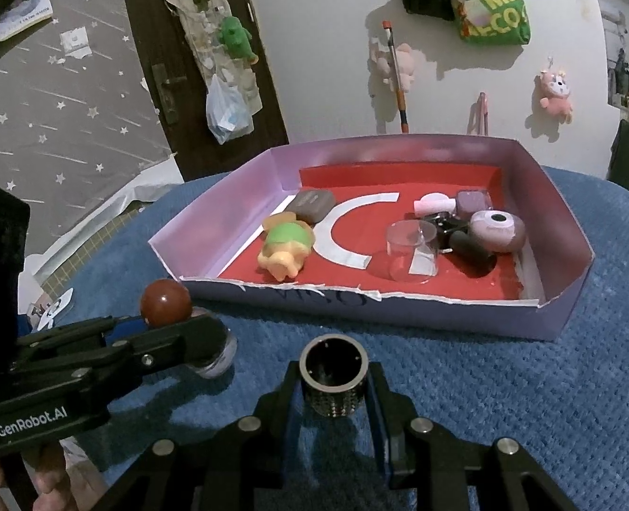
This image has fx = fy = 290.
Input: Depth comparison between the surface at 157,160 and the surface at 291,314: which is farther?
Output: the surface at 157,160
Input: What's the depth of the surface at 306,500 in this frame? Report lengths in centimetres.
Output: 10.4 centimeters
Input: Estimate the distance from the camera to the surface at 374,191. Report lengths in centimetres.
Output: 34.0 centimeters
Input: Could you check which is nearer to the camera, the surface at 429,104 or the surface at 114,184?
Output: the surface at 114,184
